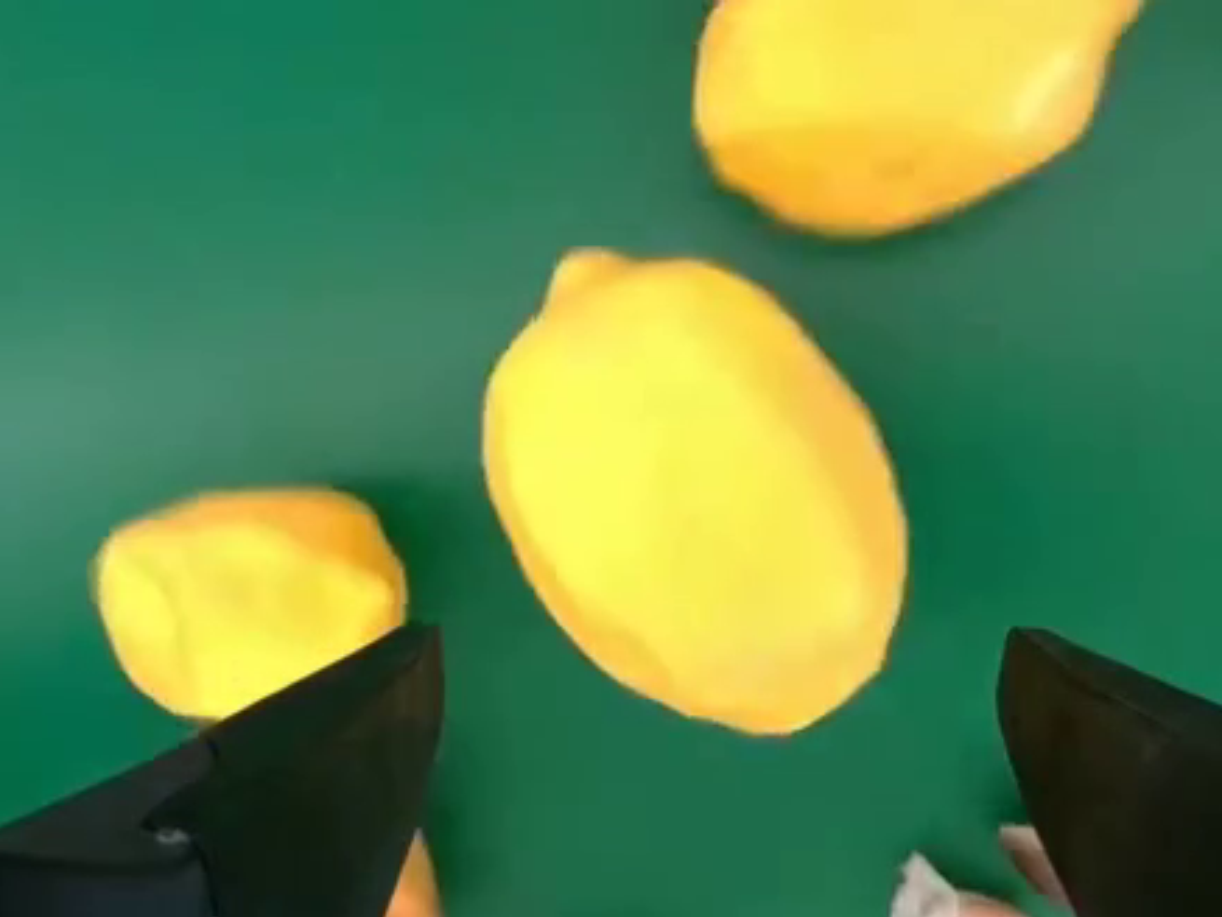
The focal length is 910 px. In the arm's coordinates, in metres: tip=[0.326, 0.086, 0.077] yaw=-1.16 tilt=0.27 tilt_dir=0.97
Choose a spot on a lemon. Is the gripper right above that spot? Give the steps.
Lemon: at (692, 496)
Where the gripper would land: (706, 608)
Gap right in the picture ≈ -0.002 m
Gap up in the picture ≈ 0.017 m
Picture right, in the arm's axes = (cos(yaw), sin(yaw)) = (cos(-1.16), sin(-1.16)) = (0.399, -0.917)
Picture up, in the arm's axes = (-sin(yaw), cos(yaw)) = (0.917, 0.399)
Move = gap right * picture right + gap up * picture up = -0.002 * (0.399, -0.917) + 0.017 * (0.917, 0.399) = (0.015, 0.009) m
Target = tip + move = (0.326, 0.086) + (0.015, 0.009) = (0.341, 0.095) m
Length of the move = sqrt(0.015^2 + 0.009^2) = 0.017 m
Lined up (within 0.02 m)? 0.017 < 0.02, so yes
